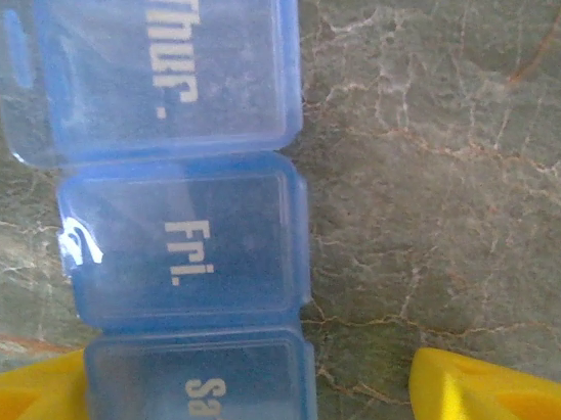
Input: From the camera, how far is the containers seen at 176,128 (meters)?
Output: Estimated at 0.061 meters.
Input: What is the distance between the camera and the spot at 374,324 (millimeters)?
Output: Roughly 92 millimeters from the viewpoint.
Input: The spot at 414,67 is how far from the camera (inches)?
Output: That's 3.3 inches.
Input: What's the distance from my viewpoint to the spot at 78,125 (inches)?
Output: I'd estimate 2.4 inches.
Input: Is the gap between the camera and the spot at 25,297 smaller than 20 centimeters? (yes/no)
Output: Yes.
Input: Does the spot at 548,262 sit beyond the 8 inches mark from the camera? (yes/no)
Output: No.
